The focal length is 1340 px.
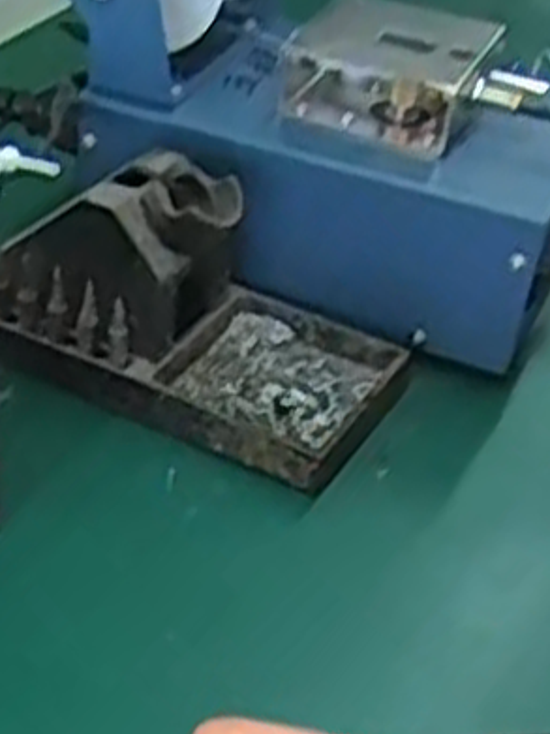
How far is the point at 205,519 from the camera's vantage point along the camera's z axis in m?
0.42

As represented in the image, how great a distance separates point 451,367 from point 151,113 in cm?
14.4

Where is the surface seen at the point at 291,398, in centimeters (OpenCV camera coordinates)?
(0.6, 1.1, 47.0)

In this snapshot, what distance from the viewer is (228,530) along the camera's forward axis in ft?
1.39

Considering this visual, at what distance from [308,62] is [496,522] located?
0.617ft

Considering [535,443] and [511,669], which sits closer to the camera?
[511,669]

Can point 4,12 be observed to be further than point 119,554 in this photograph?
Yes

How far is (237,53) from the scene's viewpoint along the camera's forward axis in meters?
0.55

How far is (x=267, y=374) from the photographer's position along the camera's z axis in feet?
1.59

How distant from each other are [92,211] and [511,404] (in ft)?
0.57

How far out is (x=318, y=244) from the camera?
0.50 m

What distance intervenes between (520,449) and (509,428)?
0.01 metres

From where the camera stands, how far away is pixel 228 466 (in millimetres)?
446

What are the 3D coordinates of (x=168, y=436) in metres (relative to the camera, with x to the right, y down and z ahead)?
(-0.036, 0.024, 0.454)

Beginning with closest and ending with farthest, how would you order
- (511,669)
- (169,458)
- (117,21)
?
(511,669), (169,458), (117,21)

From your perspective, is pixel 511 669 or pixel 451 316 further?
pixel 451 316

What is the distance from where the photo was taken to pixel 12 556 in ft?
1.31

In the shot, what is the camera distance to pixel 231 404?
0.47 meters

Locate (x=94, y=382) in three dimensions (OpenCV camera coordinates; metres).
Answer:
(-0.063, 0.005, 0.464)

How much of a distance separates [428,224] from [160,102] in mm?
110

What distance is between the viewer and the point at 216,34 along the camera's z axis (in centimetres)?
54.3

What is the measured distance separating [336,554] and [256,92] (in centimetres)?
19.2

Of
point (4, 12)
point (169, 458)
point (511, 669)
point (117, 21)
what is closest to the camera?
point (511, 669)
